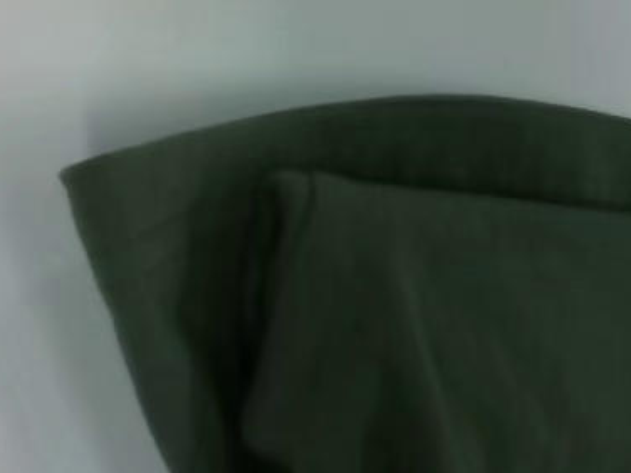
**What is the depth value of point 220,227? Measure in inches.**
8.1

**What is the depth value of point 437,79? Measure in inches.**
9.5

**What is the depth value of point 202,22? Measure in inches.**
8.3

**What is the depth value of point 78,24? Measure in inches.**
7.7

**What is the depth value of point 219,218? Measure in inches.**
8.1

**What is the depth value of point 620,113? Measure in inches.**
10.7

